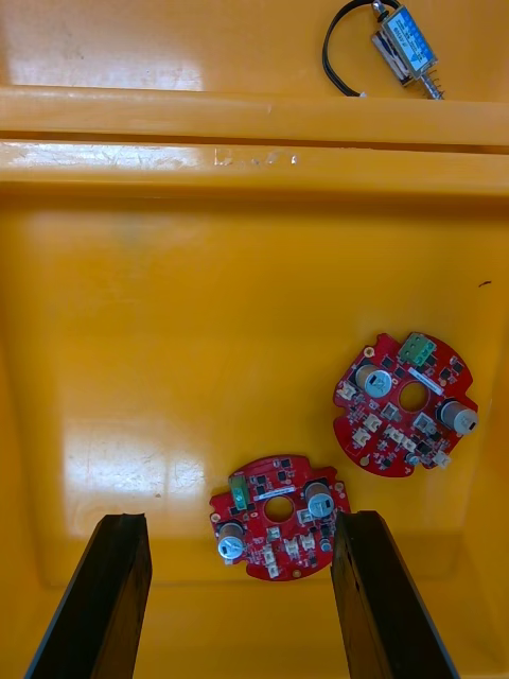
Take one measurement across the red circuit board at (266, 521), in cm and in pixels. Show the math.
Physical size ≈ 9.0 cm
Edge pixels: (215, 535), (348, 501)
Size in pixels = √((348 − 215)² + (535 − 501)²) = 137 px
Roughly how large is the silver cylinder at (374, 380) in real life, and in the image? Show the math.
Physical size ≈ 2.0 cm
Edge pixels: (360, 368), (387, 392)
Size in pixels = √((387 − 360)² + (392 − 368)²) = 36 px
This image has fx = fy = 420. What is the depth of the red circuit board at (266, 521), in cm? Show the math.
Distance from the camera = focal length × physical size ÷ size in pixels = 420 × 9.0 ÷ 137 = 27.6 cm
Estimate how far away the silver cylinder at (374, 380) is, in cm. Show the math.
Distance from the camera = focal length × physical size ÷ size in pixels = 420 × 2.0 ÷ 36 = 23.3 cm
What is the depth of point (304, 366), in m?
0.25
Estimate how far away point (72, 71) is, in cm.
20.1
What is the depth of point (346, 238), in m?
0.23
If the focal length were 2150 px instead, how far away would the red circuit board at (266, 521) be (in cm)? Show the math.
Distance from the camera = focal length × physical size ÷ size in pixels = 2150 × 9.0 ÷ 137 = 141.2 cm
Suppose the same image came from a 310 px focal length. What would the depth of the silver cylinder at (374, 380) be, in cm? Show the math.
Distance from the camera = focal length × physical size ÷ size in pixels = 310 × 2.0 ÷ 36 = 17.2 cm
